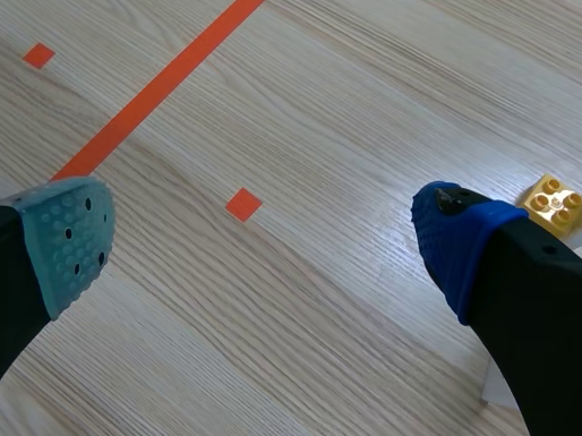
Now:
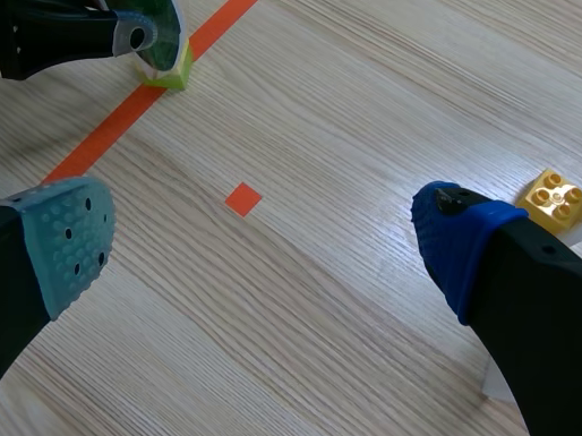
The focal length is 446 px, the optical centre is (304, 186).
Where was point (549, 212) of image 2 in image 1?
[548, 217]
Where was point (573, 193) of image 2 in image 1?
[572, 198]
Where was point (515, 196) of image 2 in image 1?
[515, 201]
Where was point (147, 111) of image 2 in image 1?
[148, 117]
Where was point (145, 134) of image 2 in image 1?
[146, 139]
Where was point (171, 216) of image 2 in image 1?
[171, 222]
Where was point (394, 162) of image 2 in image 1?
[394, 168]
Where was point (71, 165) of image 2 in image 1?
[72, 171]
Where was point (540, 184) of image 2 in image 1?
[539, 189]
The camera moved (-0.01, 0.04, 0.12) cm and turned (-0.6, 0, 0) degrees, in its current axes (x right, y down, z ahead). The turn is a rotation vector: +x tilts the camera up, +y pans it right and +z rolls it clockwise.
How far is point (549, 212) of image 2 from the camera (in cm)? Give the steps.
Match in image 1: (548, 217)
Lens distortion: small
With the camera's turn undone = (548, 217) rotated by (0.6, 0, 0) degrees = (548, 212)
Disparity in x = 548 − 549 = -1 px, too small to triangulate
Depth ≈ 29.3 cm
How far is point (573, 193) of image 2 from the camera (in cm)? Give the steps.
Match in image 1: (572, 198)
Lens distortion: small
With the camera's turn undone = (572, 198) rotated by (0.6, 0, 0) degrees = (572, 193)
Disparity in x = 572 − 573 = -1 px, too small to triangulate
Depth ≈ 29.8 cm
